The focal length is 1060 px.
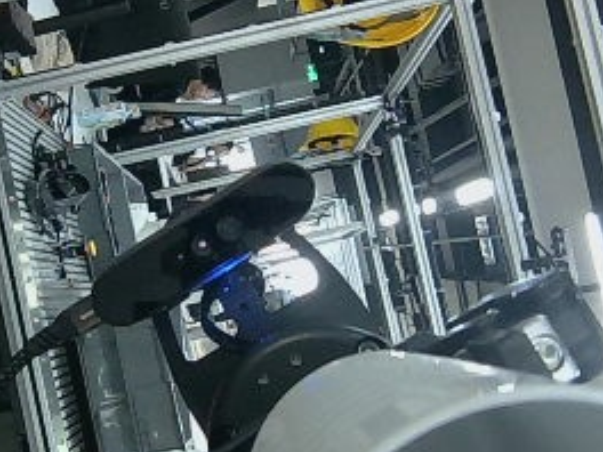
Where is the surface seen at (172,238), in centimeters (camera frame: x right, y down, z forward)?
(-4.2, 0.4, 34.0)

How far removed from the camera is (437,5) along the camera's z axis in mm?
2068

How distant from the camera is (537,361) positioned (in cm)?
25.1

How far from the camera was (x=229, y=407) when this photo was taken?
1.049 ft

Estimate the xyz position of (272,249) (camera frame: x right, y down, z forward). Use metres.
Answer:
(-0.010, 0.008, 0.355)

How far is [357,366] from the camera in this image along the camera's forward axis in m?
0.21

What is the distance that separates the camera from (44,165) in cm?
220.6

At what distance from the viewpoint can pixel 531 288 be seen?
0.938 ft

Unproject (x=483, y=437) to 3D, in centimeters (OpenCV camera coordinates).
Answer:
(3.8, 4.5, 22.7)

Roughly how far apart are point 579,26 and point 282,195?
112.2 centimetres

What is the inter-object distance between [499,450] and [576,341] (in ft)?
0.14

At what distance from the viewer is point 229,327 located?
1.145 feet

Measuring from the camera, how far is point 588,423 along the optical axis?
0.620 ft

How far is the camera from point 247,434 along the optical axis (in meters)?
0.30
